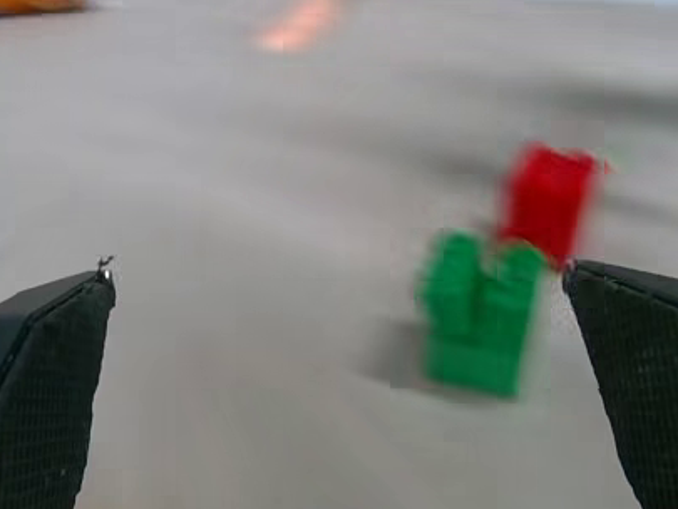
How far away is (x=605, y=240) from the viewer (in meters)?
0.293

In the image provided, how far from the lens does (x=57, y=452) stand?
7.5 cm

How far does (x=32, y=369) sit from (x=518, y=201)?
229 millimetres

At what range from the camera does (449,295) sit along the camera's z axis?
0.207m

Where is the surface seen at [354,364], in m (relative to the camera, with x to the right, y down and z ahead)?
(0.005, 0.038, 0.232)

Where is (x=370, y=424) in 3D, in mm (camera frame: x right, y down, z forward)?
(10, 54, 210)

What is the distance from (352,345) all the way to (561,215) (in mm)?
98

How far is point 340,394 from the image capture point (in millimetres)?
220

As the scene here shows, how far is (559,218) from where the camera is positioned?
26.5 centimetres

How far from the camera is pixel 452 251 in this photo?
0.221 metres

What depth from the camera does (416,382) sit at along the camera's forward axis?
0.224 m

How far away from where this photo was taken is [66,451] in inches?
3.06

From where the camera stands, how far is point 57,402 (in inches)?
2.97

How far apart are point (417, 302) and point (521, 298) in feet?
0.198

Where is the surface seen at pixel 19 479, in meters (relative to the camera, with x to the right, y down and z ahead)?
(-0.033, 0.023, 0.065)
